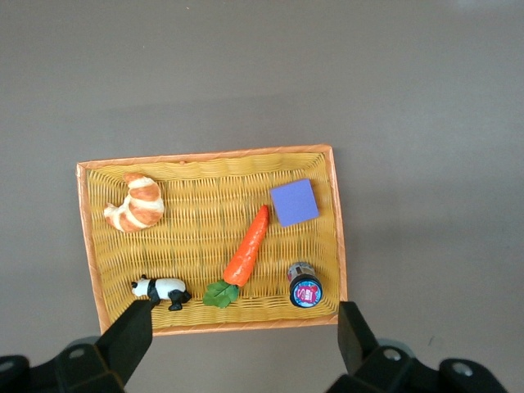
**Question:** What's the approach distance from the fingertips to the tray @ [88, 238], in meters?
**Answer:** About 0.325 meters, forward only.

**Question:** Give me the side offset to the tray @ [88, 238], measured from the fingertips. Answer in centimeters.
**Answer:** About 26.4 centimeters left.

